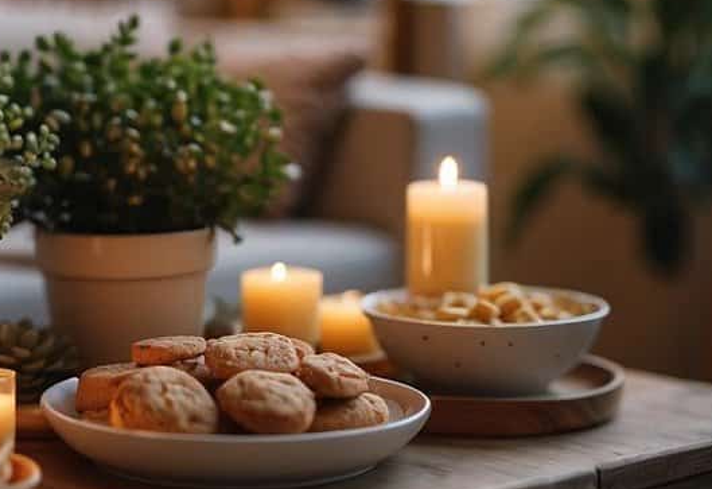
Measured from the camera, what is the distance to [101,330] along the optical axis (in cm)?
188

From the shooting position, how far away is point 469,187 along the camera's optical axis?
1983mm

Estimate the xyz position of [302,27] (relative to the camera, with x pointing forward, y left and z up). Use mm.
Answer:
(3872, 119, 478)

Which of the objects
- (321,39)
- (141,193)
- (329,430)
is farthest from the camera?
(321,39)

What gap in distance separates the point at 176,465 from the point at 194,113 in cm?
48

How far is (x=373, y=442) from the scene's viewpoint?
5.09 feet

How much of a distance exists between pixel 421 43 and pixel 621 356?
2.56 ft

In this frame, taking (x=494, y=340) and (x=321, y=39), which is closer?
(x=494, y=340)

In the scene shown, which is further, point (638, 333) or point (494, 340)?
point (638, 333)

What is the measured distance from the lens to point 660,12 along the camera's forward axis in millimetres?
3234

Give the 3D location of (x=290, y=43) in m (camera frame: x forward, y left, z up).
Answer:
(3.11, 0.12, 0.36)

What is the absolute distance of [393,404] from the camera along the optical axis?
1.70m

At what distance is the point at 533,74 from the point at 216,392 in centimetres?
199

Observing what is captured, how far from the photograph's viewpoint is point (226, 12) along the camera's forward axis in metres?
4.20

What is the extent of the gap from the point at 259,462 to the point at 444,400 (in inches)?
12.3

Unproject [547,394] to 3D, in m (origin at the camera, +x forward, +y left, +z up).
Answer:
(1.89, -0.20, -0.16)

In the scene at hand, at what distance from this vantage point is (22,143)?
1.74m

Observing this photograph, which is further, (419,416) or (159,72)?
(159,72)

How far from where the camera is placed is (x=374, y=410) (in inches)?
63.1

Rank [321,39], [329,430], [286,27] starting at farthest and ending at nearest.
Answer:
[286,27] → [321,39] → [329,430]

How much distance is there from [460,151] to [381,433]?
1.55m

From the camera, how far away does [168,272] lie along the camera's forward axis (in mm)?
1873

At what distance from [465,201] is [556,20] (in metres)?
1.91
